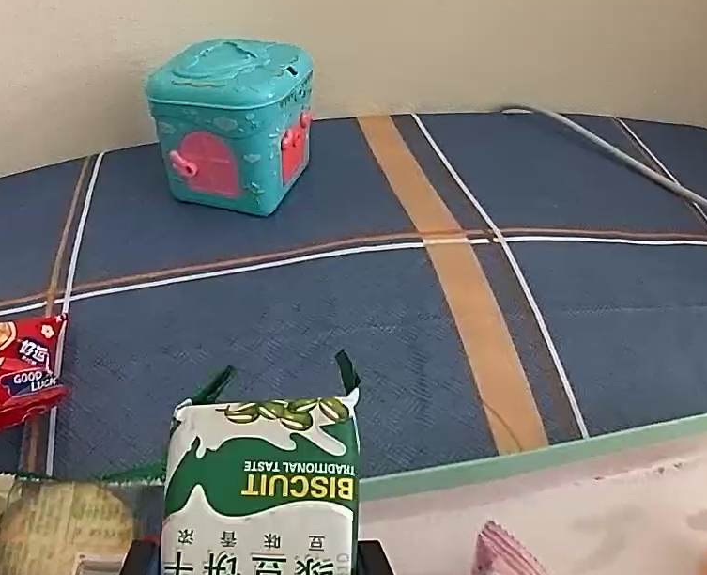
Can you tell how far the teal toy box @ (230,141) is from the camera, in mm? 299
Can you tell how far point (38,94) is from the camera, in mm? 351
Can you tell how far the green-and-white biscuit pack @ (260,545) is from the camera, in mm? 100
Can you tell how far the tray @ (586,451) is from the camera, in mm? 207
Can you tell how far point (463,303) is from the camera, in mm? 285
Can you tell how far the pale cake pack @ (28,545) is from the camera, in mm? 156
